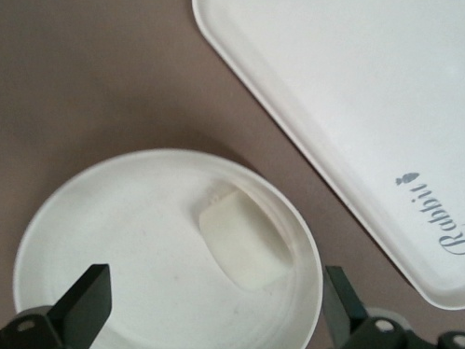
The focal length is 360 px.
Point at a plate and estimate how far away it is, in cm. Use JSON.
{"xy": [116, 249], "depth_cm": 24.7}
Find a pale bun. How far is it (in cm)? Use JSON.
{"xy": [246, 244], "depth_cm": 22.9}
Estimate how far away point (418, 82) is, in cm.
23.3
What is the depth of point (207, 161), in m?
0.223
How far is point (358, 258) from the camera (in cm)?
26.3
